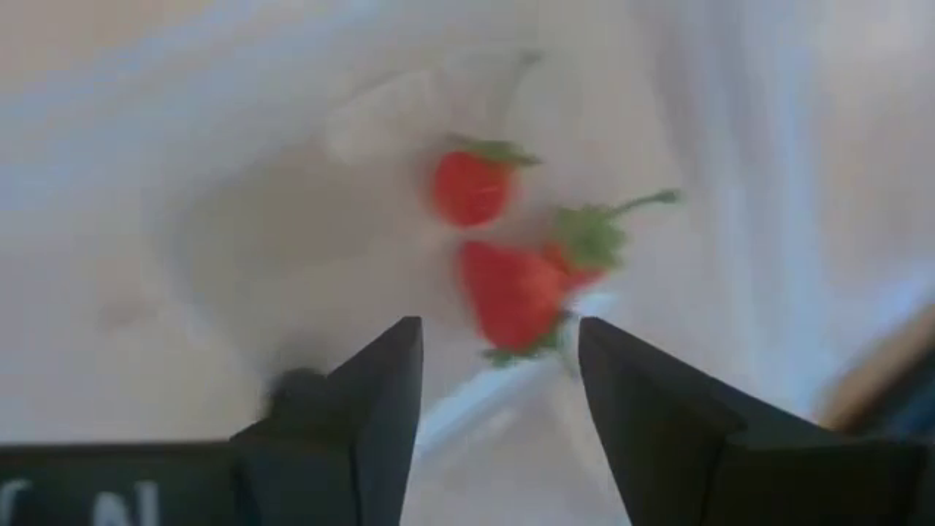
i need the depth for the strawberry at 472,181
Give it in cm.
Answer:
14.4 cm
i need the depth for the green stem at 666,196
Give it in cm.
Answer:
18.7 cm
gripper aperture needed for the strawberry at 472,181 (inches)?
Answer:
0.9 in
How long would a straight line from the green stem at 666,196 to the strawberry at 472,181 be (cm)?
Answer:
8.8 cm
